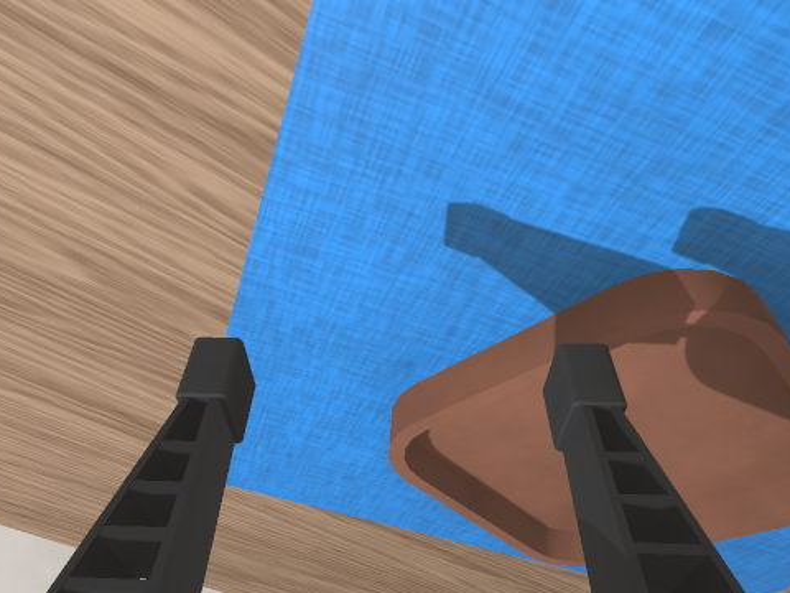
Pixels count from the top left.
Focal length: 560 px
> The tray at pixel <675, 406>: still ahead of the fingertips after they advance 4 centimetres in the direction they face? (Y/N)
Y.
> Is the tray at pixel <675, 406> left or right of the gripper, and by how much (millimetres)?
Something like 130 millimetres right.
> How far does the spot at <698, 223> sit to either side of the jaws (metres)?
For the spot at <698, 223>: 0.102 metres right.
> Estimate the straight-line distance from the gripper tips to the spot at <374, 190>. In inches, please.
The fingertips are 3.4 inches from the spot at <374, 190>.
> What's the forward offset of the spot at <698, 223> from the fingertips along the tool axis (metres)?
0.080 metres in the pointing direction.
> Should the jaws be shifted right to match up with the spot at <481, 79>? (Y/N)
Y.
